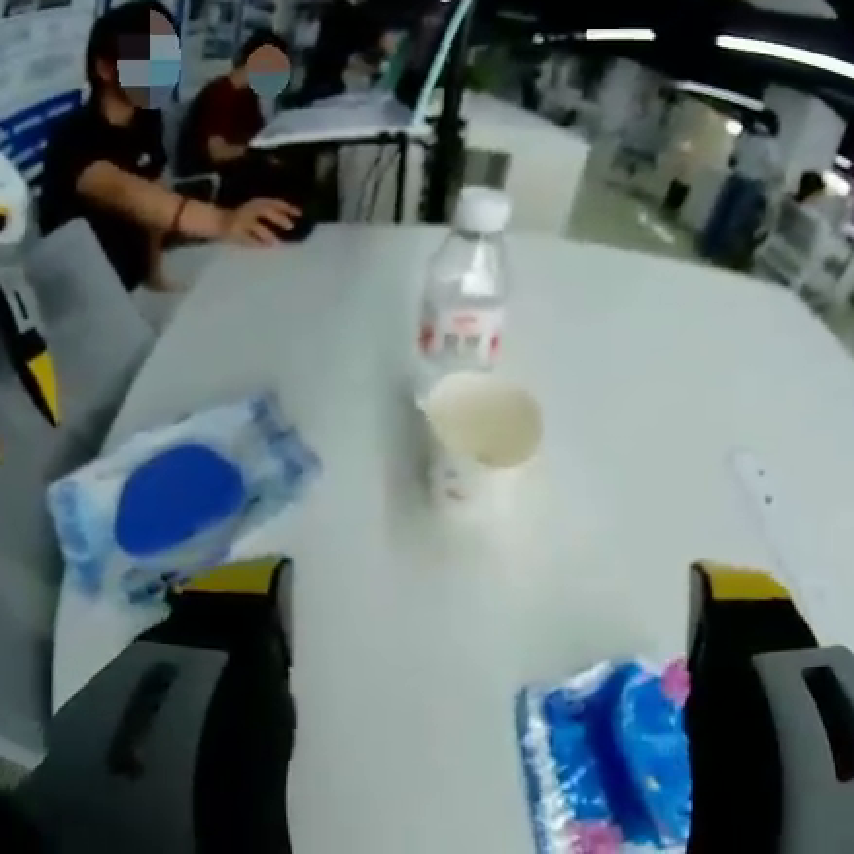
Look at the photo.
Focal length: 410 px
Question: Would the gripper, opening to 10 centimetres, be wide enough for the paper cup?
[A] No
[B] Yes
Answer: B

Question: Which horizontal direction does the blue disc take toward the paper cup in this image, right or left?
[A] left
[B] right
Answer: B

